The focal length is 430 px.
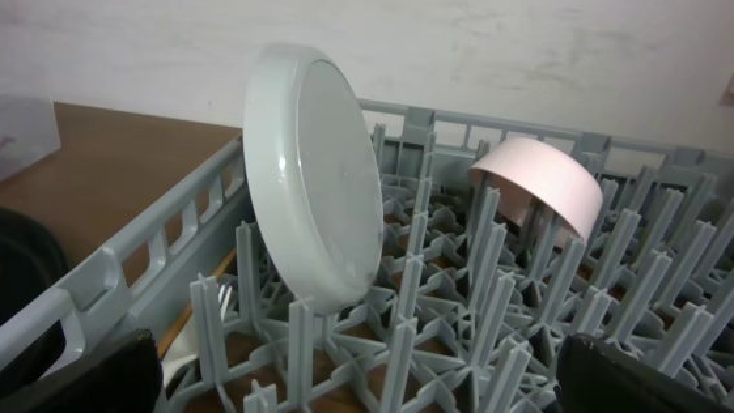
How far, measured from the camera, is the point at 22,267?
341 mm

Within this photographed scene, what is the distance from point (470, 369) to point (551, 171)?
0.165 meters

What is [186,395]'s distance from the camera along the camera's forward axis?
0.247 metres

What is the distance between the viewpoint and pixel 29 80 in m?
0.662

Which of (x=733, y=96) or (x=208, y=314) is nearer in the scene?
(x=208, y=314)

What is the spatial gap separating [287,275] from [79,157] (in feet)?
1.451

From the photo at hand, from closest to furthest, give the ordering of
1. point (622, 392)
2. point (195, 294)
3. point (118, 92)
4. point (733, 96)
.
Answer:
point (622, 392) → point (195, 294) → point (733, 96) → point (118, 92)

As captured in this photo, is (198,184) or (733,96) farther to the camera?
(733,96)

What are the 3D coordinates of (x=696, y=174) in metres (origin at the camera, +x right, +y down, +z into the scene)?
(0.354, -0.034, 0.457)

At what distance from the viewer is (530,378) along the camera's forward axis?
0.280 metres

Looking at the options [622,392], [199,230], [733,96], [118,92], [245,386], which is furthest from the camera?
[118,92]

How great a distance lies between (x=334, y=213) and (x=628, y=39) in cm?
47.7

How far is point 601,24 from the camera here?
512mm

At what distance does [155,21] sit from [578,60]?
1.897 ft

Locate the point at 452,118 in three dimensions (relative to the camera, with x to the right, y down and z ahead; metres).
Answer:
(0.093, -0.097, 0.465)

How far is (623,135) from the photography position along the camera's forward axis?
573 mm

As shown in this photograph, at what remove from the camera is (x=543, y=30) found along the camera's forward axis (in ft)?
1.725

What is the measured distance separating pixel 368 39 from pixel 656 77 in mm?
369

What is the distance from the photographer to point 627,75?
53.6cm

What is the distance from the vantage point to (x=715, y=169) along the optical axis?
0.454m

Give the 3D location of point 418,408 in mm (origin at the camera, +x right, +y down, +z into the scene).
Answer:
(31, 123, 260)

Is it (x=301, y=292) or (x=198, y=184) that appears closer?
(x=301, y=292)

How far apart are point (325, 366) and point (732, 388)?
0.922ft
